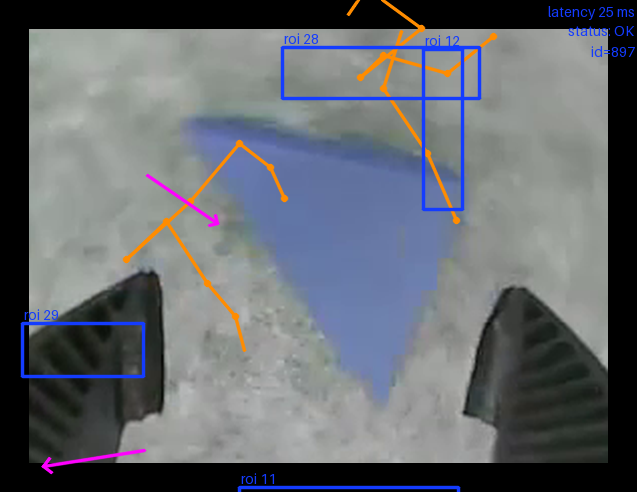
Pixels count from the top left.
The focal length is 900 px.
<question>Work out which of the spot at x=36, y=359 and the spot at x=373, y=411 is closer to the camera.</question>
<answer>the spot at x=36, y=359</answer>
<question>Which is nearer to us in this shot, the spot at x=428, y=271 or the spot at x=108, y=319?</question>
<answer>the spot at x=108, y=319</answer>
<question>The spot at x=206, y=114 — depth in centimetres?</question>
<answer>15.2cm</answer>
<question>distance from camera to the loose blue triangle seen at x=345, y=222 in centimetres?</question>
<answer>16.4cm</answer>
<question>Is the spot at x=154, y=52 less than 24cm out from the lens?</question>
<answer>yes</answer>
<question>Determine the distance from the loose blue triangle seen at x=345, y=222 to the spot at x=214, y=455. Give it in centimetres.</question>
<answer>5.7cm</answer>
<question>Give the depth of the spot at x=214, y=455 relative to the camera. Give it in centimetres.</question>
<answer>18.5cm</answer>
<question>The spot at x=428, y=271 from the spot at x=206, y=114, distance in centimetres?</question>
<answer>5.1cm</answer>
